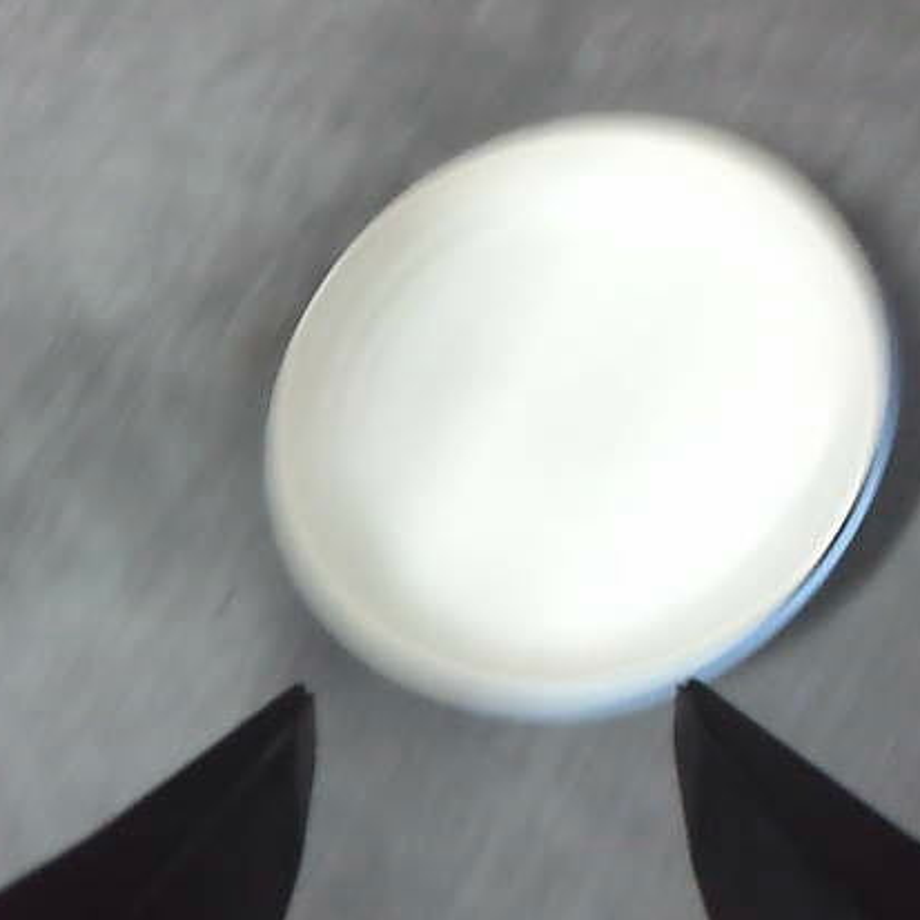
Q: width of the white plate at (x=580, y=408)? A rough figure will do. Use a full sentence.
A: The real-world width of the white plate at (x=580, y=408) is close to 22cm.
Q: Could you work out the distance between the desk at (x=52, y=390) and the white plate at (x=580, y=408)? A rough figure will do. Use a full sentence.
A: In the real scene, the desk at (x=52, y=390) and the white plate at (x=580, y=408) are separated by 27cm, point to point.
Q: Hey, which is nearer the camera, the white plate at (x=580, y=408) or the desk at (x=52, y=390)? Use a full sentence.
A: The nearer to the camera, of the white plate at (x=580, y=408) and the desk at (x=52, y=390), is the white plate.
Q: What's the range from the camera to the blue plate at (x=874, y=480)? A rough figure will do. Use a full sentence.
A: The distance between the lens and the blue plate at (x=874, y=480) is 27cm.
